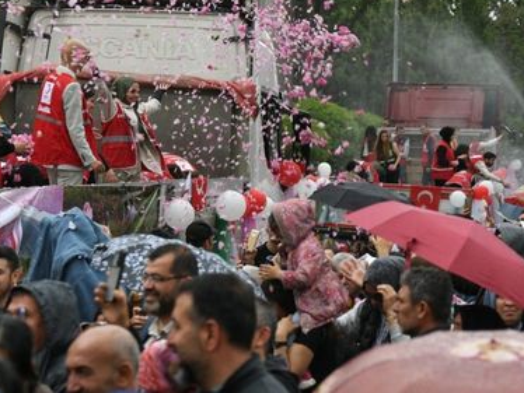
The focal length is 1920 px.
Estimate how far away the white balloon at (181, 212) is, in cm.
1308.6
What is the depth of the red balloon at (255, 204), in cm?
1585.9
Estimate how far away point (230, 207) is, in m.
14.734
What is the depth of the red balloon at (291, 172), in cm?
1876.6
